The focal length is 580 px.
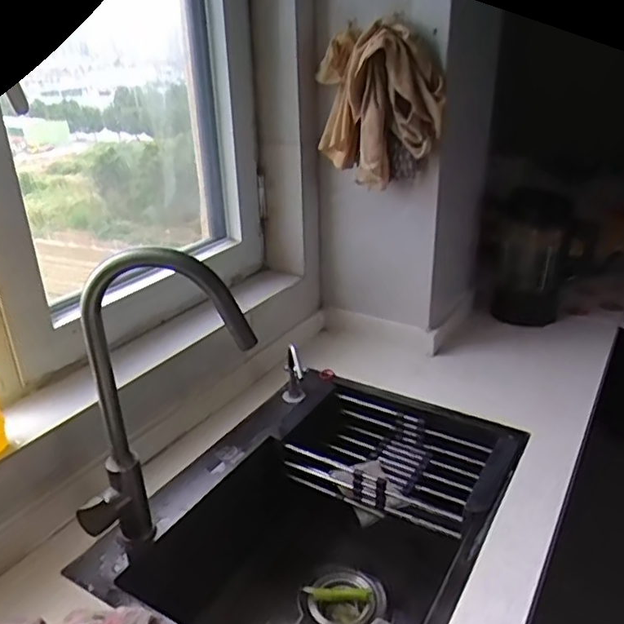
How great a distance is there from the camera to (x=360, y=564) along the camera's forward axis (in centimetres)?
133.5

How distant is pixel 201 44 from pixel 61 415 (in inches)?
28.75

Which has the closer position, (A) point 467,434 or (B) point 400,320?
(A) point 467,434

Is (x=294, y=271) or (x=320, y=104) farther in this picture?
(x=294, y=271)

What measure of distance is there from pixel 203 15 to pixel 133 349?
634mm

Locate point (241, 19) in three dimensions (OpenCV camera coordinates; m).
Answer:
(-0.136, -0.558, 1.117)

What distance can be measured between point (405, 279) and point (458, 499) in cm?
45.3

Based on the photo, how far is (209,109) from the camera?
117.9 centimetres

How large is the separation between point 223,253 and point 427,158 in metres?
0.482

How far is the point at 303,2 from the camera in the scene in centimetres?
105.7

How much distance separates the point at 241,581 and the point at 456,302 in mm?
802

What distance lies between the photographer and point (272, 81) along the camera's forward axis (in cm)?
115.0

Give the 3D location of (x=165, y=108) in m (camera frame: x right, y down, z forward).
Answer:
(-0.261, -0.363, 1.044)

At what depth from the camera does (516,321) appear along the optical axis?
136.1 cm

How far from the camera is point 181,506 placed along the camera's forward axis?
0.879 m

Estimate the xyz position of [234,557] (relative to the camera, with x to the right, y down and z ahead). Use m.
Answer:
(-0.178, 0.563, 1.336)

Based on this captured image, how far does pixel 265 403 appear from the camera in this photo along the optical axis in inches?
44.05

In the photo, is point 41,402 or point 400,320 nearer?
point 41,402

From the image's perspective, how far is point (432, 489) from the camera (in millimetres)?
1062

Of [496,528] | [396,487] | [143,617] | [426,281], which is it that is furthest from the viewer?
[426,281]

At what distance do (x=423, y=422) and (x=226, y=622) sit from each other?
2.192 ft

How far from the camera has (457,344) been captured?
51.20 inches

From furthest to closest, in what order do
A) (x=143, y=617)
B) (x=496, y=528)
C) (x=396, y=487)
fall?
(x=396, y=487) → (x=496, y=528) → (x=143, y=617)
